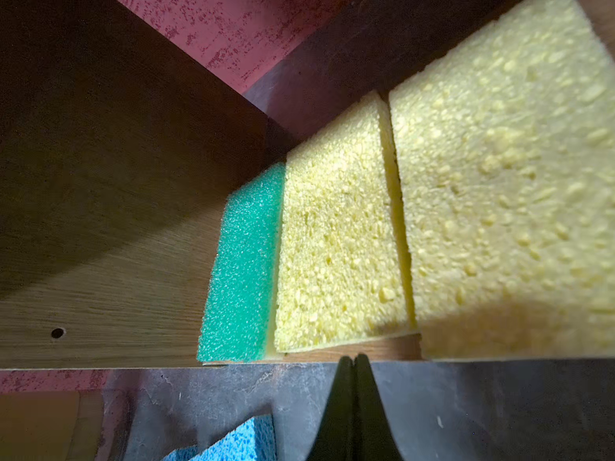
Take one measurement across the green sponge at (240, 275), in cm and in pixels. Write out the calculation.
True span ≈ 11.6 cm
Opposite edges: (235, 361), (246, 184)
Span in the image = √((246 − 235)² + (361 − 184)²) = 177 px
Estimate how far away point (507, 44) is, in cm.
10.8
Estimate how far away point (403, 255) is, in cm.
10.8
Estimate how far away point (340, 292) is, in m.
0.12
